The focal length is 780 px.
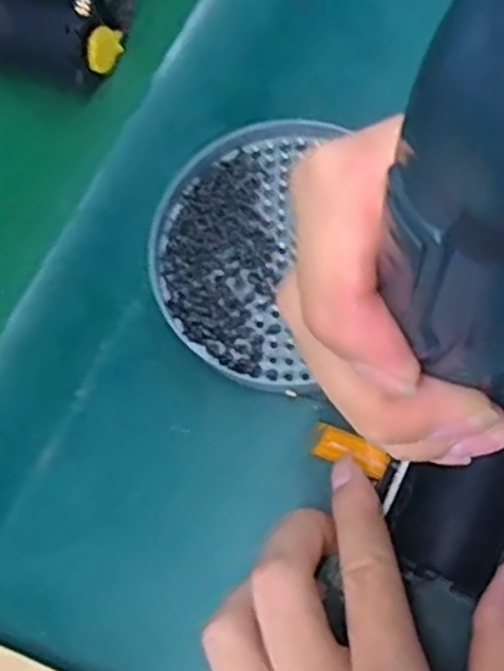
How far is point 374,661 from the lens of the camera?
234 millimetres

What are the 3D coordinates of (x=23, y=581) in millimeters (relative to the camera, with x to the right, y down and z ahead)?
(-88, 98, 324)

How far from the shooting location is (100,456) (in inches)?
13.42

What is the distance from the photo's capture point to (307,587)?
0.831 ft

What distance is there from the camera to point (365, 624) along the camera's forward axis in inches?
9.55

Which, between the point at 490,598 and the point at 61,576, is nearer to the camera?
the point at 490,598

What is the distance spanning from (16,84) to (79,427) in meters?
0.17

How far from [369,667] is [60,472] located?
0.16 metres

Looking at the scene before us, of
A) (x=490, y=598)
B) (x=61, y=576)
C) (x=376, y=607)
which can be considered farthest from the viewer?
(x=61, y=576)

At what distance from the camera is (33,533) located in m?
0.33

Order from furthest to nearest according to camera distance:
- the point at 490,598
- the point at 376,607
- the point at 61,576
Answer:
the point at 61,576 > the point at 490,598 > the point at 376,607

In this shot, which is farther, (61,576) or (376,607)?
(61,576)

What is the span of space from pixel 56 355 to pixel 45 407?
0.02 m

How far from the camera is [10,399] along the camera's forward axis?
34.3 cm

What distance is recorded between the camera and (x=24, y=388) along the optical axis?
13.57 inches

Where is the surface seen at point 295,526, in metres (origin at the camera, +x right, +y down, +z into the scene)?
(0.016, 0.068, 0.273)

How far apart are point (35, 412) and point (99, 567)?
69 mm

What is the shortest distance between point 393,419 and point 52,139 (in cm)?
28.1

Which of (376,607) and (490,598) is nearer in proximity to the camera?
(376,607)

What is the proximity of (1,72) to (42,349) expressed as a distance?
0.14 m

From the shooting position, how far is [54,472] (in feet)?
1.10

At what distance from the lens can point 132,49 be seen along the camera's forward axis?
398mm

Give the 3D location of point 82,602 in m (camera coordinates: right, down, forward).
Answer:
(-0.065, 0.106, 0.319)
